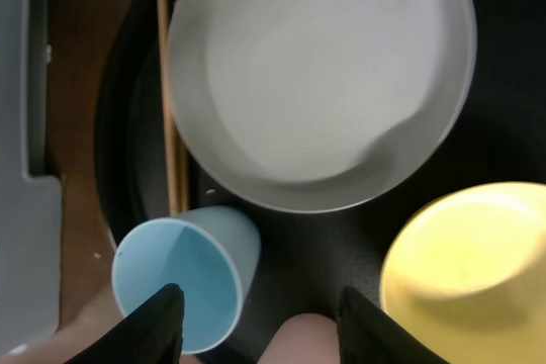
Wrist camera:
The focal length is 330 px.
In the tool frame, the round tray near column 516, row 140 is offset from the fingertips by 6.1 inches to the right, 0.5 inches up and 4.6 inches forward.
